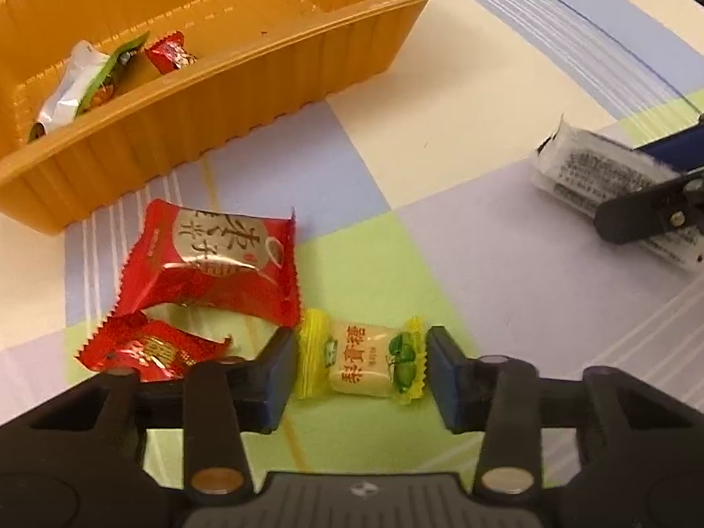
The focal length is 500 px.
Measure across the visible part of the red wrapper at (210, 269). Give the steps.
Physical size: about 3.3 cm
Endpoints: (208, 306), (214, 212)
Size in the image = sqrt((214 - 208)^2 + (306 - 212)^2) = 94 px
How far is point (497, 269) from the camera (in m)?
0.193
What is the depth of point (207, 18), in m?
0.318
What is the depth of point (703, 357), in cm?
16.1
